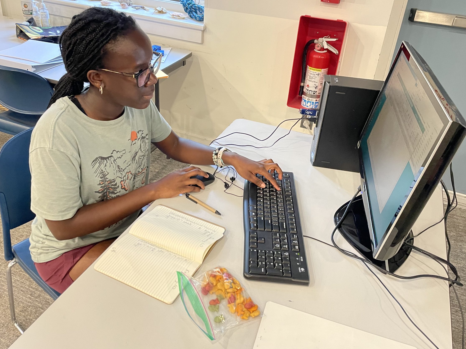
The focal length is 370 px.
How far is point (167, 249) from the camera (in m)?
0.823
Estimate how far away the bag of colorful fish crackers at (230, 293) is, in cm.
73.3
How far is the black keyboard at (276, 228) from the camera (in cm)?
88.8
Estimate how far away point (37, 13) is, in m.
2.424
